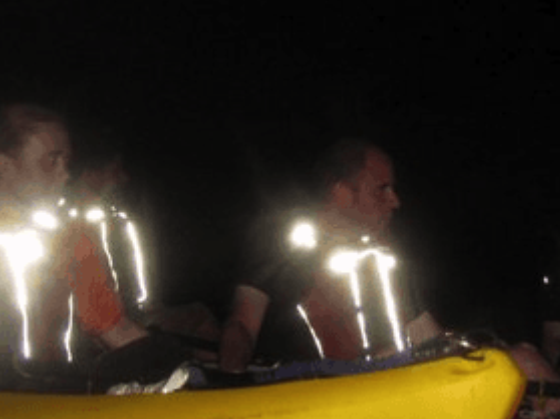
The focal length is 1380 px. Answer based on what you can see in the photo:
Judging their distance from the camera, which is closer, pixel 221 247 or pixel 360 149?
pixel 360 149

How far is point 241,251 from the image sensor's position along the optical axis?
23.2m

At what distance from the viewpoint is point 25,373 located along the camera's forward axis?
16.9 feet

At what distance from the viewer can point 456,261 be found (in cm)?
2241

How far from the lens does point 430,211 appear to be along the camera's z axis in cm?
2312

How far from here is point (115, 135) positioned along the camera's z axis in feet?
82.1

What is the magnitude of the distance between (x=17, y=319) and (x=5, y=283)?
0.16 m

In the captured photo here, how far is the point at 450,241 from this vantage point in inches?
893

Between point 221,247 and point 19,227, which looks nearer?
point 19,227

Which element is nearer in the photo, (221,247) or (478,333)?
(478,333)

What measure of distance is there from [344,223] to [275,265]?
0.31 meters

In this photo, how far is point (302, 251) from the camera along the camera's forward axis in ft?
17.6

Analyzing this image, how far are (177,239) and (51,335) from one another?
18.2 metres

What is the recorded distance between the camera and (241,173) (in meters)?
25.2

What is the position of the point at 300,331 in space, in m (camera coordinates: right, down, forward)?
(0.08, 0.47, 5.36)

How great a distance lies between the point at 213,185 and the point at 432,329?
63.6ft

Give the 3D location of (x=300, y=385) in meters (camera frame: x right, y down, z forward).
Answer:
(0.06, 0.53, 4.20)

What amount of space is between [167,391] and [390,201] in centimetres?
132

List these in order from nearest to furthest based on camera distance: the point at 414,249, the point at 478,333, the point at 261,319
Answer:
the point at 478,333
the point at 261,319
the point at 414,249

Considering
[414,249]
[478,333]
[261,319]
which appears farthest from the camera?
[414,249]

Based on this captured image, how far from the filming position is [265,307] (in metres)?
5.35

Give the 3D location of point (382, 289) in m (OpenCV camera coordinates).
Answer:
(0.40, 0.32, 5.47)

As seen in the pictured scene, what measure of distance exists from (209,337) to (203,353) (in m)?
1.23
